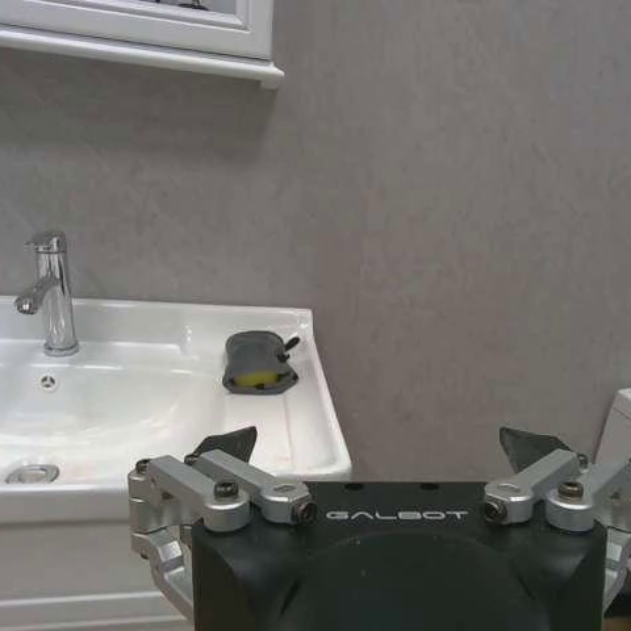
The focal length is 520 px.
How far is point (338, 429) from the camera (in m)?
0.591
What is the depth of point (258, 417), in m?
0.686
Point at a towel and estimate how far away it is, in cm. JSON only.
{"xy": [258, 362], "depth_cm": 74.2}
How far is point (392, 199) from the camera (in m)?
0.915
